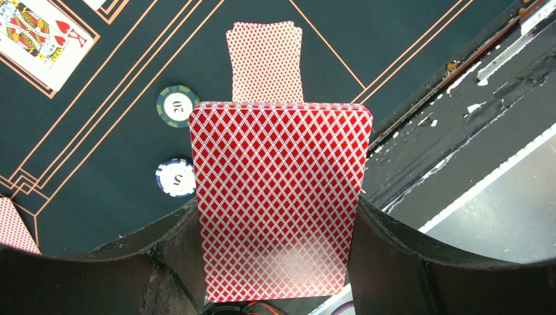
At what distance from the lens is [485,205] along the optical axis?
1.116ft

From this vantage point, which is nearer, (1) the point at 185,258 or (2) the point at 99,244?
(1) the point at 185,258

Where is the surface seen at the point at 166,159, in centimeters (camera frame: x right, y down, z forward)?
(-12.0, 0.0, 29.2)

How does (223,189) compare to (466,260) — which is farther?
(223,189)

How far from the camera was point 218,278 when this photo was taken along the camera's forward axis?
121 millimetres

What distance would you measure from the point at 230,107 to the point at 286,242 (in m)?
0.059

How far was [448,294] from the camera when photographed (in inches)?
2.22

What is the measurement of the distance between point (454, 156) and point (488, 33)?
0.127 m

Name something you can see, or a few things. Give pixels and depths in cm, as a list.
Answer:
- green chip (178, 105): 26.8 cm
- white chip (175, 177): 28.5 cm
- face-down card (264, 59): 26.7 cm

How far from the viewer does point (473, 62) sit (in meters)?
0.285

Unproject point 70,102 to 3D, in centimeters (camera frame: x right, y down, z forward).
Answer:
(-20.2, -5.5, 26.7)

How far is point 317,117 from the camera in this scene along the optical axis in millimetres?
98

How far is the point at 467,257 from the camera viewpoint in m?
0.068

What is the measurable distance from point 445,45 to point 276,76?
16.8 centimetres

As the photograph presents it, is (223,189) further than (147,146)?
No

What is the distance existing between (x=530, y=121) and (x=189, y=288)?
1.240 feet

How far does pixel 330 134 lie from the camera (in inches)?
3.95

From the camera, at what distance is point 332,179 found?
0.107 m
